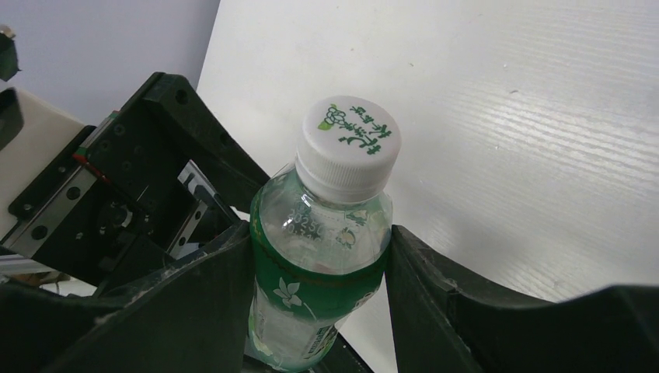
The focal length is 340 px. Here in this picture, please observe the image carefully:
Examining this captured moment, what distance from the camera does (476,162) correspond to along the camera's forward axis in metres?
0.292

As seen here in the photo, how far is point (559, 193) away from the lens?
9.76 inches

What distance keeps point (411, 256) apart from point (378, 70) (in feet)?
1.034

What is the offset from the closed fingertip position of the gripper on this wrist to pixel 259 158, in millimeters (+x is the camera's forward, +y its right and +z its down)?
(380, -103, -60)

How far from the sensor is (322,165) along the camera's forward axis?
0.093 m

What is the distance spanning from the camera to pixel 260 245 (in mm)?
116

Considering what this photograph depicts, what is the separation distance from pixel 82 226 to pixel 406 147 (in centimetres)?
27.7

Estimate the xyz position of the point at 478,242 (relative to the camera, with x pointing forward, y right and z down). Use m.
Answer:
(0.286, 0.130, 0.049)

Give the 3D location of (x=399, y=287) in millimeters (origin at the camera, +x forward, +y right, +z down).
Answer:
(110, 24, 34)

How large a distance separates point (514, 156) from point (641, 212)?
86 mm

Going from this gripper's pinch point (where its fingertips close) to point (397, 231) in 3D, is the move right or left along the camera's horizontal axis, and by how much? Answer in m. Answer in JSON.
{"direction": "right", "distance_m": 0.029}

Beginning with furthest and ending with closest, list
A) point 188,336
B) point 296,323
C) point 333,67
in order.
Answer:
point 333,67
point 296,323
point 188,336

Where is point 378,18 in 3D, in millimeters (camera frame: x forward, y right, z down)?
(381, 58, -191)

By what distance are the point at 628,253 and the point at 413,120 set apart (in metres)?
0.198

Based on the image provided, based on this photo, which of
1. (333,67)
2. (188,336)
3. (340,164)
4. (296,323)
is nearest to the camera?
(188,336)

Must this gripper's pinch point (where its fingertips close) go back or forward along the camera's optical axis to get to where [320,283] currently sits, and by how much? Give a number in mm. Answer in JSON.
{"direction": "back", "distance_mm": 39}

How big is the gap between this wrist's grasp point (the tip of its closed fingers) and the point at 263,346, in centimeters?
7.2

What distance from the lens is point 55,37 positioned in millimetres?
575

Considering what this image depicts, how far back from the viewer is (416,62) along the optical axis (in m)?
0.341

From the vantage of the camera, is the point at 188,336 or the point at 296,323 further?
the point at 296,323

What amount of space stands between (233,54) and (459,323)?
25.29 inches

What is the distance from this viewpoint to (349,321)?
0.381 m

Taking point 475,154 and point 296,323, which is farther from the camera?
point 475,154

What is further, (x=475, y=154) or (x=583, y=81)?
(x=475, y=154)

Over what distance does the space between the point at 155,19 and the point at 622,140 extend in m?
0.742

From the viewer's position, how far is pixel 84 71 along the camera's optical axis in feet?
2.042

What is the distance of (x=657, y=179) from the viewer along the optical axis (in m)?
0.212
